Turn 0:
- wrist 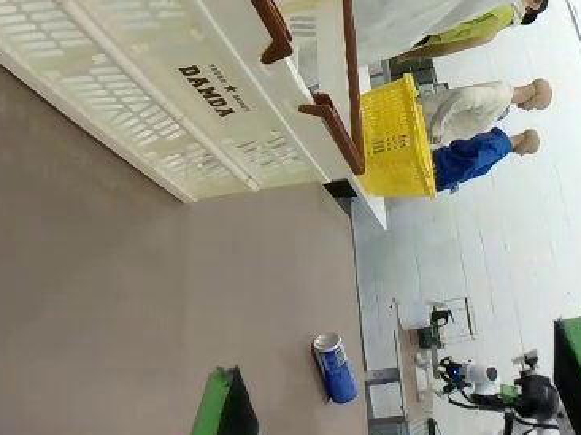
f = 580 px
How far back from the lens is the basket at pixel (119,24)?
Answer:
342 mm
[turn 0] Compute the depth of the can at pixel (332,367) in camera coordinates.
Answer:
988 mm
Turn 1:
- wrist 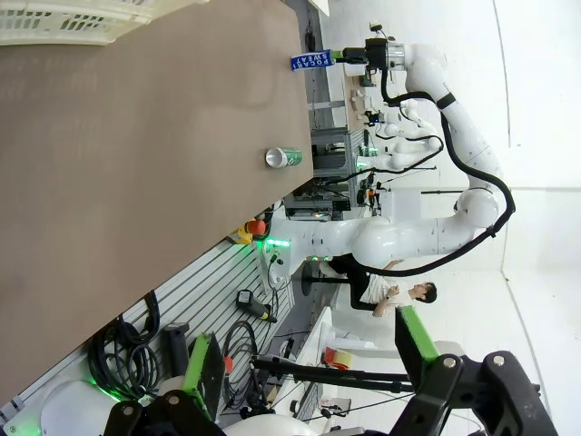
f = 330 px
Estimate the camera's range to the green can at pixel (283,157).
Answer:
799 mm
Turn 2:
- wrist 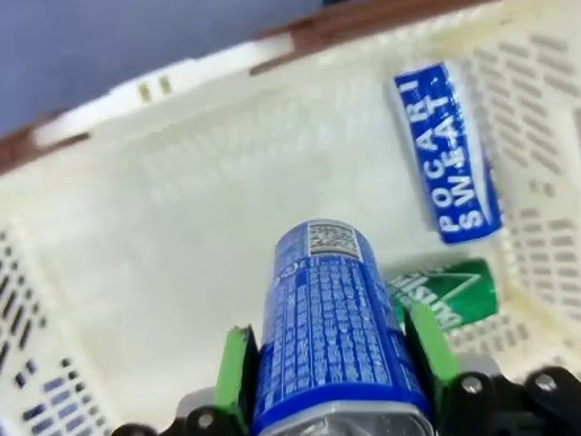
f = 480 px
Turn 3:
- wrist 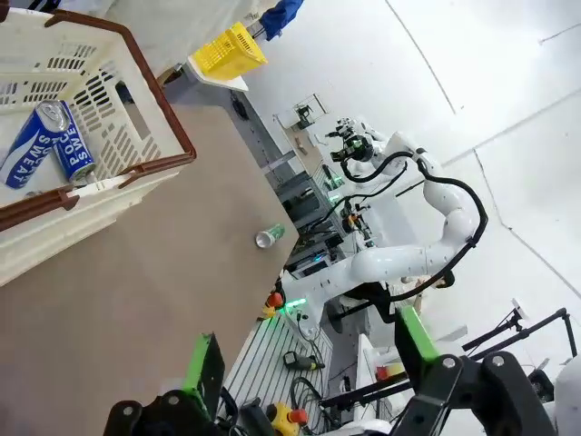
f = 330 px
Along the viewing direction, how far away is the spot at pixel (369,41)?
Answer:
3945 mm
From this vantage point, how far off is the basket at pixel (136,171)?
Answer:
306 mm
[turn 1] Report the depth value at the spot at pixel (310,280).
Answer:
3447 mm
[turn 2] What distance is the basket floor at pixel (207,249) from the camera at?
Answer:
362 mm
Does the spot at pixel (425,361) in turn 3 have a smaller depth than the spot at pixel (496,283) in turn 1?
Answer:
yes
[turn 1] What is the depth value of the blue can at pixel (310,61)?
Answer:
923 mm
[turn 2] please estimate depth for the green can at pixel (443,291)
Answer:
334 mm
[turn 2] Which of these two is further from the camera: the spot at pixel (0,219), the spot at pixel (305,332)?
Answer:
the spot at pixel (0,219)
